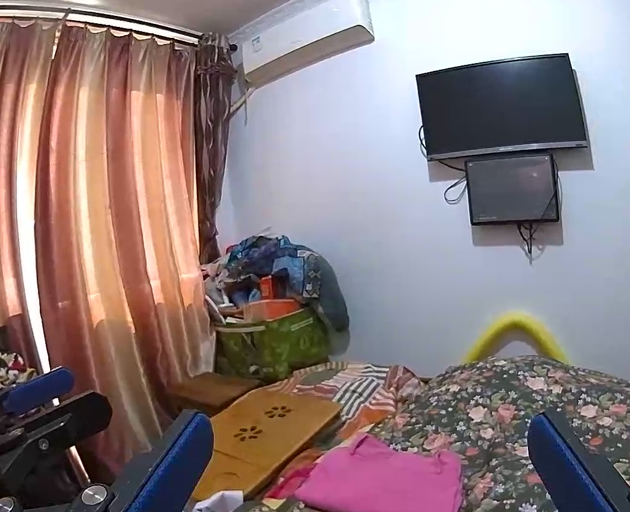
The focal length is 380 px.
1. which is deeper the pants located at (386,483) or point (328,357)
point (328,357)
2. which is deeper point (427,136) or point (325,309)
point (325,309)
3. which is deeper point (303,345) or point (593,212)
point (303,345)
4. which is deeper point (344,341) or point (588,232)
point (344,341)
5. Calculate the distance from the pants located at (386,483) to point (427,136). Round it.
~150 centimeters
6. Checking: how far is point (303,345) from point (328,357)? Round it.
~28 centimeters
